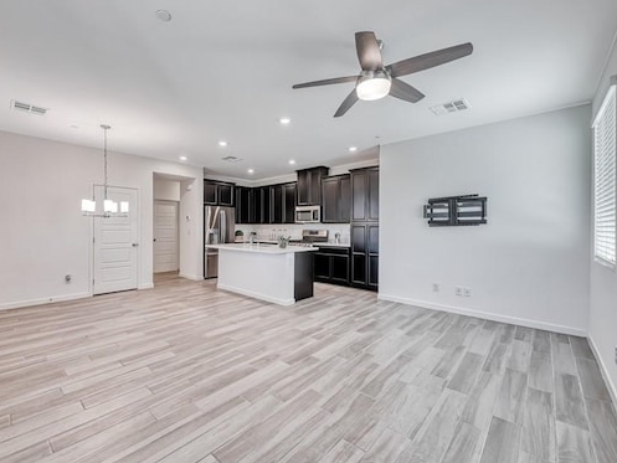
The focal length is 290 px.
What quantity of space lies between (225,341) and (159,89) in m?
2.86

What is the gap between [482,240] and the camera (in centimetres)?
449

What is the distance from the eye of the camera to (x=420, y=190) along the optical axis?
4.99 metres

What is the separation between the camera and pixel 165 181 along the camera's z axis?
25.6 feet

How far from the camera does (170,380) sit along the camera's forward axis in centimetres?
235

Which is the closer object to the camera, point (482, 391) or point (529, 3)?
point (529, 3)

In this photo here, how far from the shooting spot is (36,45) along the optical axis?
213 centimetres

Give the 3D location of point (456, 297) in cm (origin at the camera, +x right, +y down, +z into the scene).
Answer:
(217, 100, 471)

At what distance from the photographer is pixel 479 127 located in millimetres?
4502

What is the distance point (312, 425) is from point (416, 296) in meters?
3.57

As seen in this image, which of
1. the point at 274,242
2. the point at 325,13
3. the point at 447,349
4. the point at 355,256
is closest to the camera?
the point at 325,13

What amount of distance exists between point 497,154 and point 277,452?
450 centimetres

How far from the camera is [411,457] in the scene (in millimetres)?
1759

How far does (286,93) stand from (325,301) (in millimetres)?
3466

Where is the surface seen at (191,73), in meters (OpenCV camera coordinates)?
(-1.13, -1.50, 2.67)

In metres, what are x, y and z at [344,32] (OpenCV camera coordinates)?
(0.25, -1.49, 2.25)

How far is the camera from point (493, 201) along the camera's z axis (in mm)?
4402

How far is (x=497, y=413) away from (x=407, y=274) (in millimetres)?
2971

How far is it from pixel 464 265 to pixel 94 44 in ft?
16.7

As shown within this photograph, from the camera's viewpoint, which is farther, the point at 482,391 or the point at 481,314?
the point at 481,314

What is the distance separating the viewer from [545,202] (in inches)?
161

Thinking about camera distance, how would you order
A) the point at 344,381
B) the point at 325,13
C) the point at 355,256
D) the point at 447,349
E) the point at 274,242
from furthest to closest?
the point at 274,242, the point at 355,256, the point at 447,349, the point at 344,381, the point at 325,13

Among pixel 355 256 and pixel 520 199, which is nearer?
pixel 520 199
